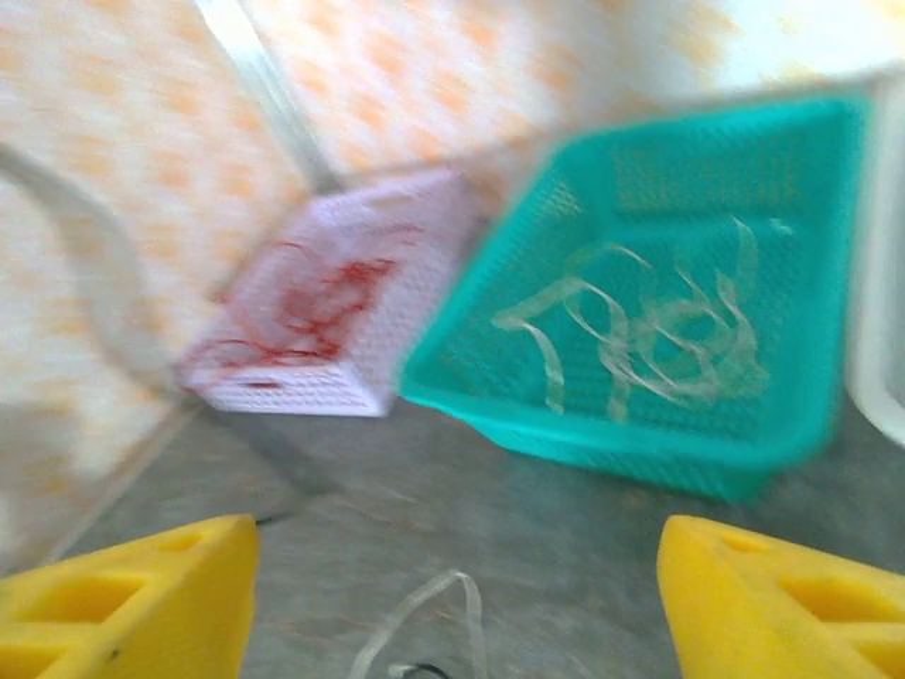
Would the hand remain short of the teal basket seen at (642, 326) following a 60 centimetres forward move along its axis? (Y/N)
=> N
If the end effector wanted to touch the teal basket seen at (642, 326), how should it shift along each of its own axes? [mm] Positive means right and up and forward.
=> 157, -127, 358
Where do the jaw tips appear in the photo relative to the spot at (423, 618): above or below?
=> above
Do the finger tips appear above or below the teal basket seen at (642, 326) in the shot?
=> below
